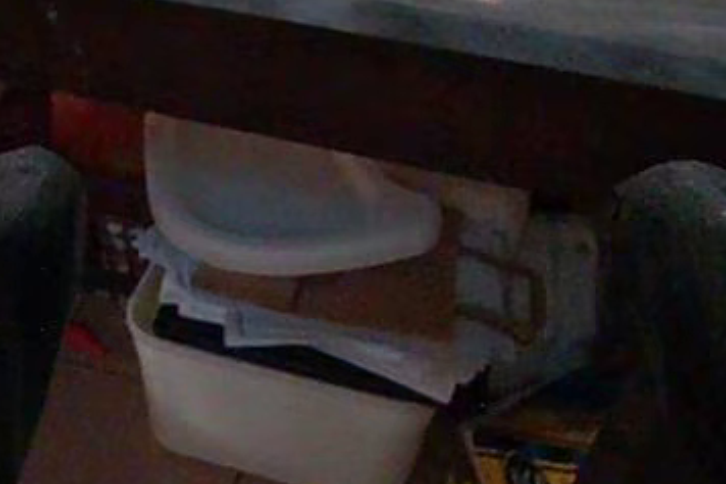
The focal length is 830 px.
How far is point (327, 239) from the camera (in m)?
0.772
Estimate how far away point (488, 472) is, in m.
0.824
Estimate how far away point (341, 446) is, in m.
0.800
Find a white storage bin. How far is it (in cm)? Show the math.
Position in the image: (337, 442)
Edge pixels: (136, 344), (405, 480)
Apparent size = √((405 − 136)² + (480 − 344)²) = 301 px
True size ≈ 30.5 cm
Depth = focal length × true size ÷ apparent size = 830 × 30.5 ÷ 301 = 84.1 cm
